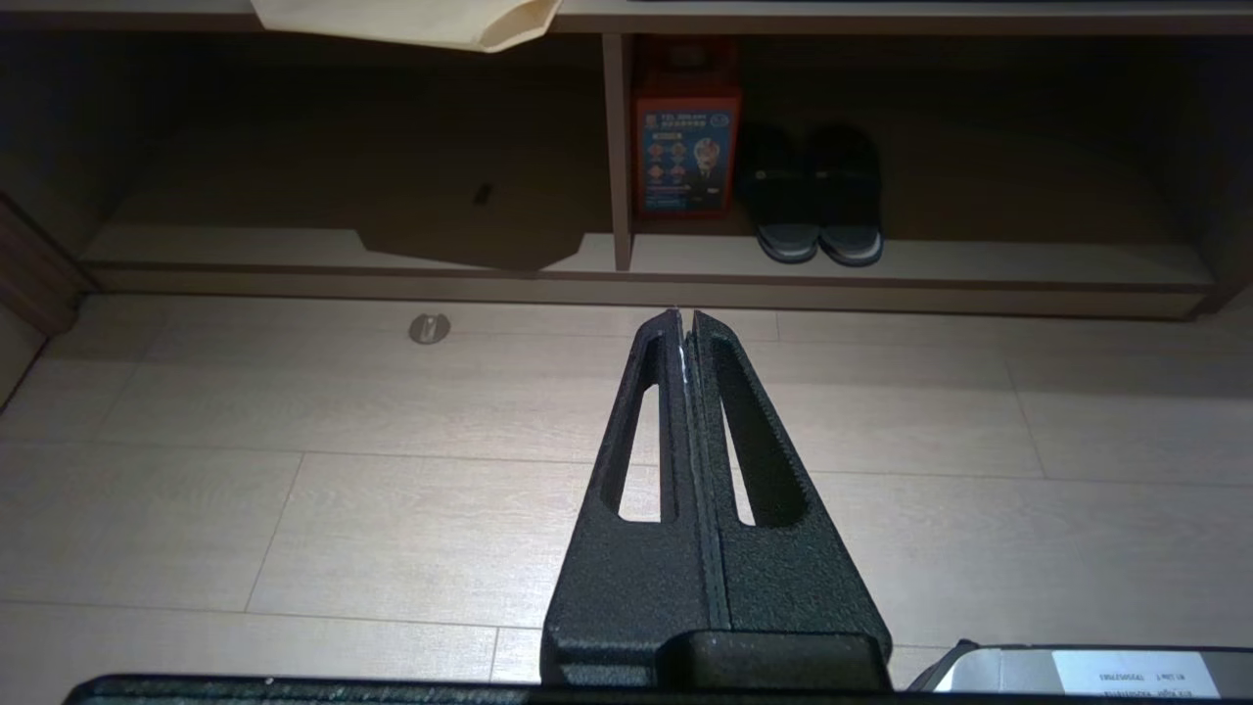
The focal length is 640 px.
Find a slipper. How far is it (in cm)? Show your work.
Position in the image: (842, 155)
Edge pixels: (815, 198), (880, 193)
Span in pixels = √((880 − 815)² + (198 − 193)²) = 65 px
Real span ≈ 9.7 cm
Depth = focal length × real span ÷ span in pixels = 640 × 9.7 ÷ 65 = 95.5 cm
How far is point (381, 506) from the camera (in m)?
0.770
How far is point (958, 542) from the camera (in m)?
0.730
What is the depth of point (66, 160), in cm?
89.3
